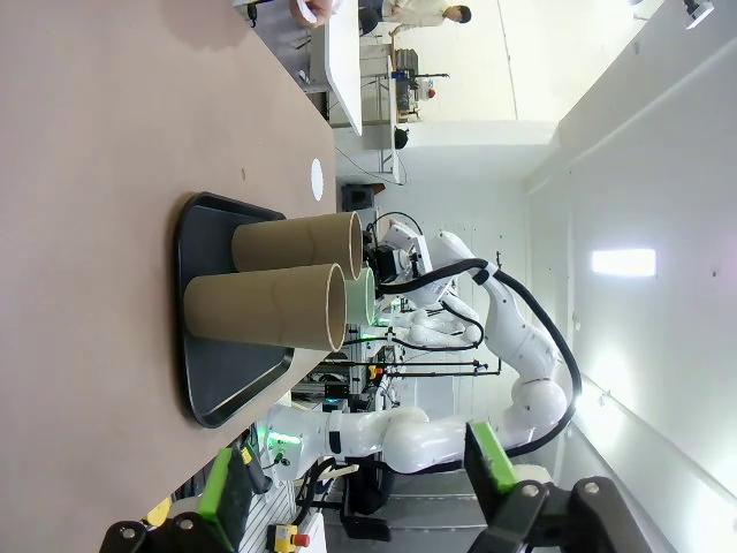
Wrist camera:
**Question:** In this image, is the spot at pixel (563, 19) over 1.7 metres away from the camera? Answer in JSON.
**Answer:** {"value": true}

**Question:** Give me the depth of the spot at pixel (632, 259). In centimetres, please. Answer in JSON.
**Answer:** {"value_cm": 255.3}

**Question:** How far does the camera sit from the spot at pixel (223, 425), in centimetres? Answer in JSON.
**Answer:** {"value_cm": 48.7}

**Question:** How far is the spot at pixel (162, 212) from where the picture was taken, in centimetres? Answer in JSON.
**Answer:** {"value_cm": 37.0}

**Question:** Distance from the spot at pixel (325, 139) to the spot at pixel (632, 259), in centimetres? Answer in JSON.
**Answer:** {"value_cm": 255.1}

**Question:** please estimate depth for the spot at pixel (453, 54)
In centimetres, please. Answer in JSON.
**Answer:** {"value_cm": 369.5}

